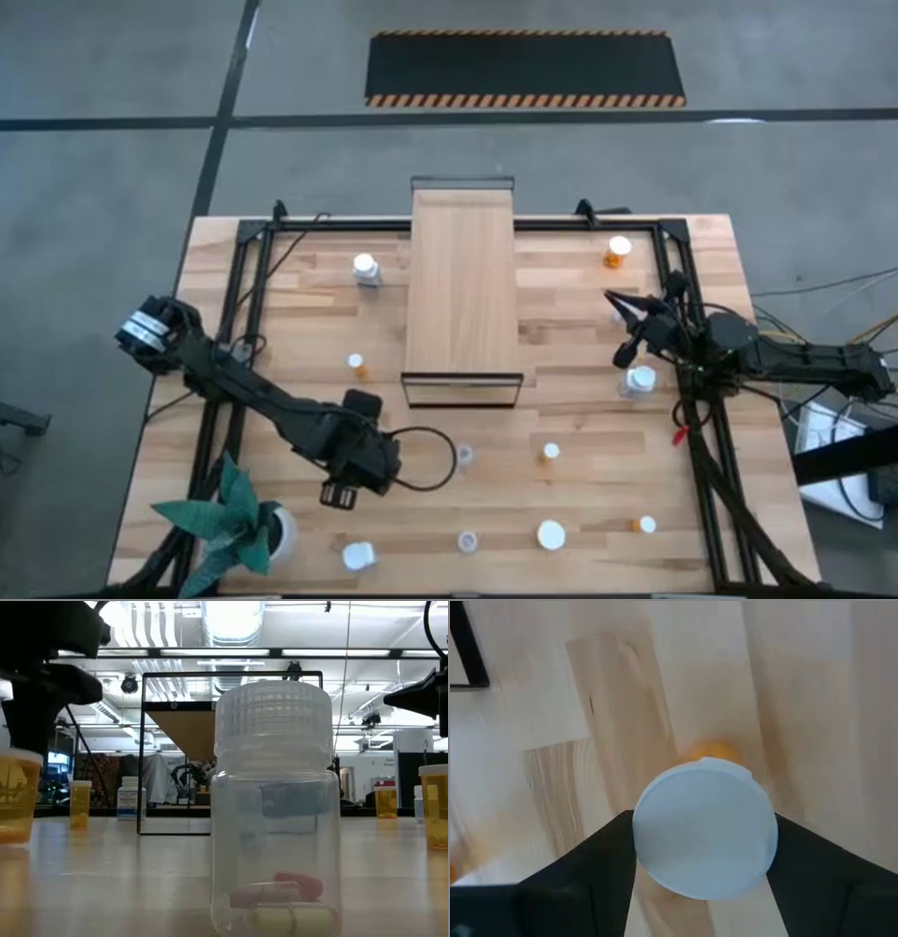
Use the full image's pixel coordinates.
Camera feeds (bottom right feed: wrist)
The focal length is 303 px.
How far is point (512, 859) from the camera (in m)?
0.182
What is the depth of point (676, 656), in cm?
14.4
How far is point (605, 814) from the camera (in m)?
0.168
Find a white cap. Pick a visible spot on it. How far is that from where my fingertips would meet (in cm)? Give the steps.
Where the fingertips would meet: at (700, 824), depth ≈ 11.0 cm
White cap: at (705, 843), depth ≈ 9.3 cm
Forward = object depth − fingertip depth = 9.3 − 11.0 = -1.7 cm
Right of the fingertips ≈ 0.0 cm
Down from the fingertips ≈ 0.3 cm
Straight-line distance = √(forward² + right² + down²) = √((-1.7)² + 0.0² + 0.3²) = 1.7 cm
